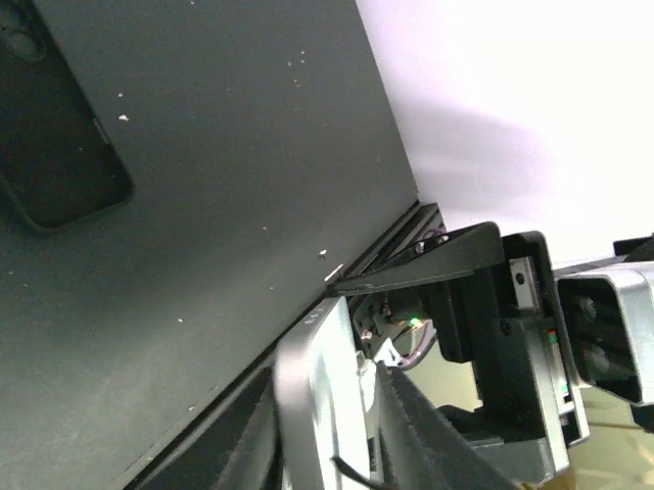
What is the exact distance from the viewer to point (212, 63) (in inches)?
15.07

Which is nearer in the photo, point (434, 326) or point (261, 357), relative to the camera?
point (434, 326)

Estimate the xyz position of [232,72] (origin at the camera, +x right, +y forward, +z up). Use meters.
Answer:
(-0.096, 0.404, 0.178)

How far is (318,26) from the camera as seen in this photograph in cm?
55.2

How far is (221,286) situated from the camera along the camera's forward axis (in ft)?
1.161

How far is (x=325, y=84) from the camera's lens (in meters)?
0.543

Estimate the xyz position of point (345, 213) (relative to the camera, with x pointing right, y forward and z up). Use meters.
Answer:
(0.024, 0.535, 0.046)

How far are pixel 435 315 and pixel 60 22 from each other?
0.320m

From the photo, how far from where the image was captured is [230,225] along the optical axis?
37.3 cm

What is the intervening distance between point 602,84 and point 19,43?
0.711 metres

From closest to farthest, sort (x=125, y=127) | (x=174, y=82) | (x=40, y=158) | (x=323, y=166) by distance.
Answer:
(x=40, y=158) < (x=125, y=127) < (x=174, y=82) < (x=323, y=166)

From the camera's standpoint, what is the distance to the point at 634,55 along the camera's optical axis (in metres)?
0.569

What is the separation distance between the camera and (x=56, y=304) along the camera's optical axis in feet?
0.817

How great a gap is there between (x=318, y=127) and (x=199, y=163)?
205 mm

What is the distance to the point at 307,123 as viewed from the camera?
49.4 centimetres

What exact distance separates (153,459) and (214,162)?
9.64 inches

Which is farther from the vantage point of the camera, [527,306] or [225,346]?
[225,346]

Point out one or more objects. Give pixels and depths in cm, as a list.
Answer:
- phone (319, 393): 9.0 cm
- case (51, 133): 26.0 cm
